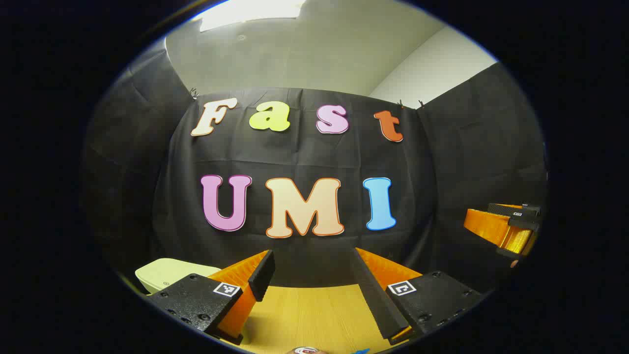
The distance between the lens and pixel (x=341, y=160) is 750 mm.
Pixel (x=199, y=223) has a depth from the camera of 613 mm.
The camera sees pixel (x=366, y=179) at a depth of 719 mm.
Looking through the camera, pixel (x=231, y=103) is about 770 mm away.
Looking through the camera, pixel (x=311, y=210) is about 670 mm away.
